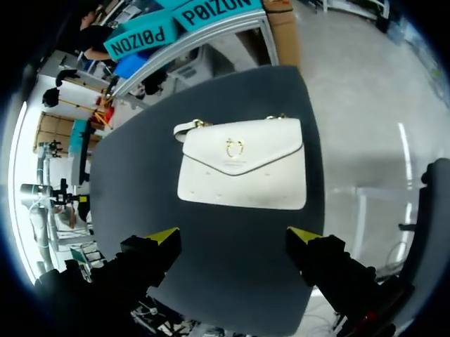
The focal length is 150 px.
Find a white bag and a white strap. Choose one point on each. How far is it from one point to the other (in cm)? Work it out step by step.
White bag: pixel (241, 164), depth ≈ 20.2 cm
White strap: pixel (180, 130), depth ≈ 26.8 cm
Difference in the image plane ≈ 13.5 cm
Depth difference = 26.8 − 20.2 = 6.6 cm
Straight-line distance = √(difference in the image plane² + depth difference²) = √(13.5² + 6.6²) = 15.0 cm
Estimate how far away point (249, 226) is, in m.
0.25
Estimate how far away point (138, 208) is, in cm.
37.7
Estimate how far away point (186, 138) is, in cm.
24.6
